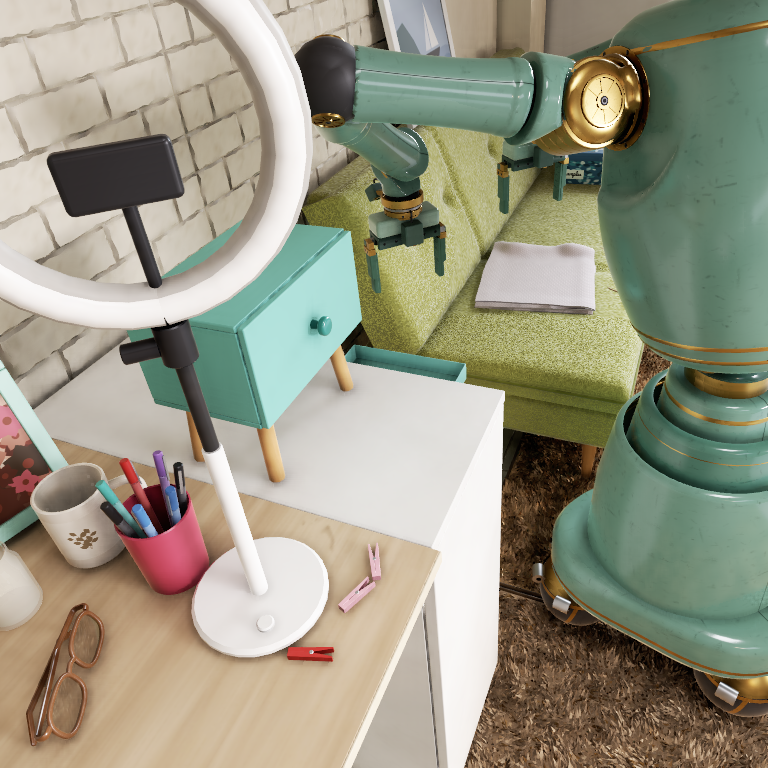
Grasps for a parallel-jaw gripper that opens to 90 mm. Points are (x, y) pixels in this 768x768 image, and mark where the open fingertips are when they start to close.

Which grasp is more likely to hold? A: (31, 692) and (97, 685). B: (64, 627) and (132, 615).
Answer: A

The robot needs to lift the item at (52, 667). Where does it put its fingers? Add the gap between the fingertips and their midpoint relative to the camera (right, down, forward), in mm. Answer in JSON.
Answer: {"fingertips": [[40, 673], [101, 669]], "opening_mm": 60, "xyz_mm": [-301, 277, 621]}

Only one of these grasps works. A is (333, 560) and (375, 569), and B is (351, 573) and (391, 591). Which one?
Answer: B

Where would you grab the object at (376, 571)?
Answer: [[355, 580], [384, 588]]

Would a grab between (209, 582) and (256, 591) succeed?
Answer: No

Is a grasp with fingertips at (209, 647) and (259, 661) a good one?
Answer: No

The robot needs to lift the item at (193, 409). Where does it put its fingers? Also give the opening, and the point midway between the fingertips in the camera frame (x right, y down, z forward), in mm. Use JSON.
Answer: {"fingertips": [[172, 403], [216, 390]], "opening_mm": 35, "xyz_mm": [-152, 11, 519]}

